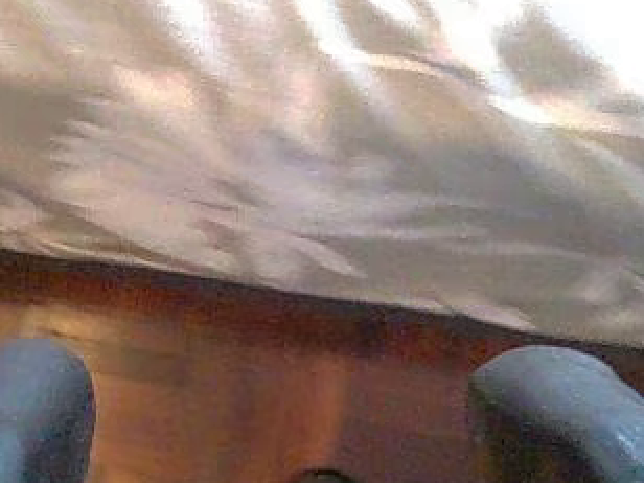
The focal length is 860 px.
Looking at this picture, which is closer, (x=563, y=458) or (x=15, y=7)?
(x=563, y=458)

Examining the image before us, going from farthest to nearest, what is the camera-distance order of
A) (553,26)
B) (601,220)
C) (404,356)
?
1. (404,356)
2. (601,220)
3. (553,26)

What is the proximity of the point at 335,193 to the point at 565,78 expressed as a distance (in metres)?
0.099

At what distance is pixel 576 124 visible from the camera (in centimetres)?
29.5

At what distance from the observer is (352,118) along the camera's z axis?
305 millimetres

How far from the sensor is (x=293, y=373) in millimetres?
673

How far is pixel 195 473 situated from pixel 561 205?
43.1cm

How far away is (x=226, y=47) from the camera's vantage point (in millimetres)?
292

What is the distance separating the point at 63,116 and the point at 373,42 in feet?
0.411

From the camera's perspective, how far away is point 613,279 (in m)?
0.379

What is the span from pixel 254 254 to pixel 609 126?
0.183m

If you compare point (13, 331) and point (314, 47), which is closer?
point (314, 47)

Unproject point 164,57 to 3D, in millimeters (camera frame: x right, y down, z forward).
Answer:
(-56, -64, 296)

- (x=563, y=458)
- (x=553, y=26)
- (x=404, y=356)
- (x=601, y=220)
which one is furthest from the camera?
(x=404, y=356)

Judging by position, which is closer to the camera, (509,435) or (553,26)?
(509,435)

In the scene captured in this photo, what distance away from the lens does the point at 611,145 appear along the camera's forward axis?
0.299 meters

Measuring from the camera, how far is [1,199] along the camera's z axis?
1.349 ft

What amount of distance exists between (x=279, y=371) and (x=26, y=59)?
0.413 metres

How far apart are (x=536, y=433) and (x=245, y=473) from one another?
1.972 feet

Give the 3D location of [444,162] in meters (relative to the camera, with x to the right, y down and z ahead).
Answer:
(0.043, -0.028, 0.318)

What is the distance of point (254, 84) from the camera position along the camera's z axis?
29.9 centimetres

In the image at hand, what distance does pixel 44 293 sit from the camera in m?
0.683

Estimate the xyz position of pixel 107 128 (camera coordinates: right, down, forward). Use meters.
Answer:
(-0.086, -0.045, 0.331)
